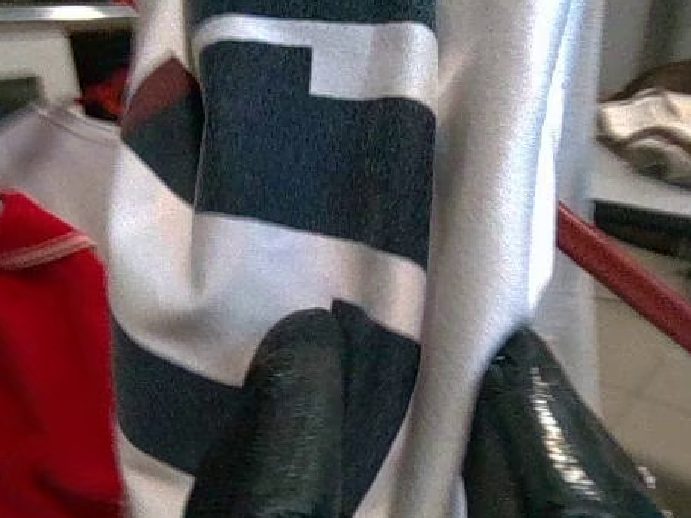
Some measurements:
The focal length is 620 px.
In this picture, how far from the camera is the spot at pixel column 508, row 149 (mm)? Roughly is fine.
91 millimetres
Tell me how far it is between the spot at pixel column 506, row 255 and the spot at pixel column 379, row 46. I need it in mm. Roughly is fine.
41 millimetres
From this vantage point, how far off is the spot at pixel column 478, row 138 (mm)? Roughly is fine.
94 millimetres
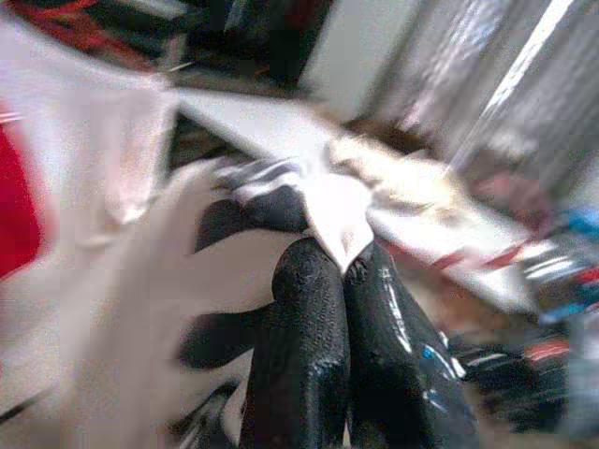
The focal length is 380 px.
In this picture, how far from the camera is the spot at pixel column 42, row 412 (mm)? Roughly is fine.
849 millimetres
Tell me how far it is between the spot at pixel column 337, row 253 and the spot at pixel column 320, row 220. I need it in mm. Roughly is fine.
11 millimetres
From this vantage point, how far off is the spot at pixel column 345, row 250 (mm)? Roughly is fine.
82 millimetres
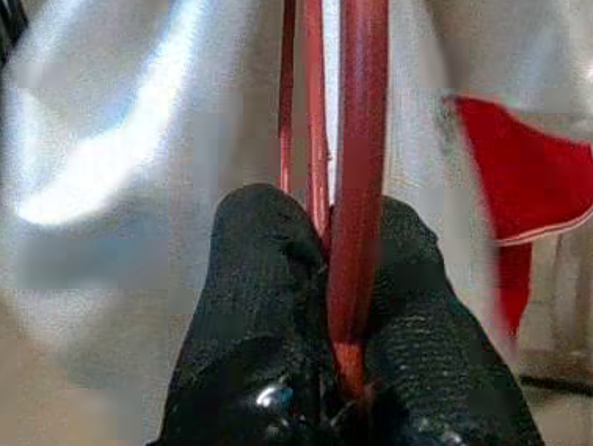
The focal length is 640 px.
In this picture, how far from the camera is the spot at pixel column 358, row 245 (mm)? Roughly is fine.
66 millimetres
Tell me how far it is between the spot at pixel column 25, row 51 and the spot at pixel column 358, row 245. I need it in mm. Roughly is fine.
119 millimetres
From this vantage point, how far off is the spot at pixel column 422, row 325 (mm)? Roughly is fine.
64 millimetres
